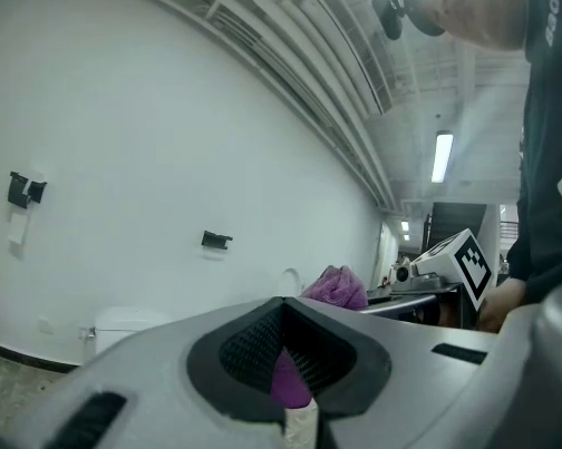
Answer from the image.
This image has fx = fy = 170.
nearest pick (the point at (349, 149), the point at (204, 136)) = The point at (204, 136)
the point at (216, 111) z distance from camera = 3.3ft
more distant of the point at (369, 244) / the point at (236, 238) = The point at (369, 244)
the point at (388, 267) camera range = 16.1ft
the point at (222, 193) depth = 3.7ft
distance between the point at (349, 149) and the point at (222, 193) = 6.4ft
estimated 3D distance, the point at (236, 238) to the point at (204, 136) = 2.5ft
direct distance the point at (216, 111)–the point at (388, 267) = 19.7ft
